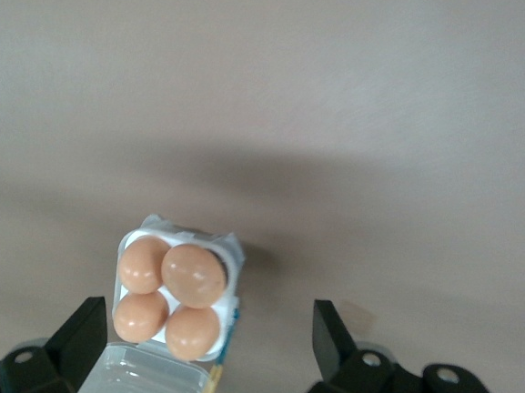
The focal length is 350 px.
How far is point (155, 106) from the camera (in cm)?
30.3
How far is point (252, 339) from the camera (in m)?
0.309
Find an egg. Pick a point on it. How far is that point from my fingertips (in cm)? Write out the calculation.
Where the fingertips would meet: at (212, 307), depth ≈ 16.4 cm
Egg: at (141, 314), depth ≈ 26.3 cm
Forward = object depth - fingertip depth = 26.3 - 16.4 = 9.9 cm
Right of the fingertips ≈ -6.0 cm
Down from the fingertips ≈ 4.2 cm
Distance = sqrt(forward^2 + right^2 + down^2) = sqrt(9.9^2 + (-6.0)^2 + 4.2^2) = 12.3 cm
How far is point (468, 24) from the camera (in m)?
0.238
